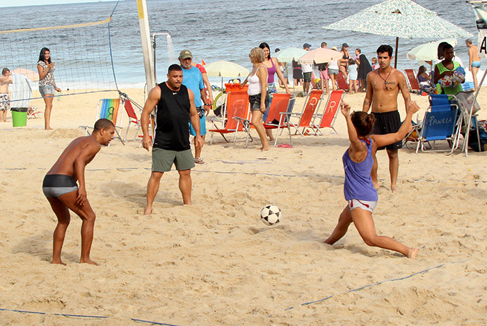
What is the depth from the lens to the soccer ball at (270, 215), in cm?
1093.7
